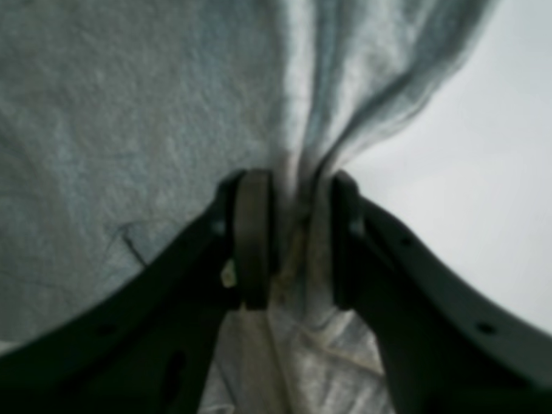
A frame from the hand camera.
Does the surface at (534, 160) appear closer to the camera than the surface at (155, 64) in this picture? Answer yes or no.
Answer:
yes
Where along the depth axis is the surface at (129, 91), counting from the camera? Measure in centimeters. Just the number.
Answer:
14.2
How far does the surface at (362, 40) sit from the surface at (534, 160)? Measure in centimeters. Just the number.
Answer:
5.6
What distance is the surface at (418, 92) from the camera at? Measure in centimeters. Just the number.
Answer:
8.6
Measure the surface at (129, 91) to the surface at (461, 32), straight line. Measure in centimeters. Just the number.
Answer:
12.3
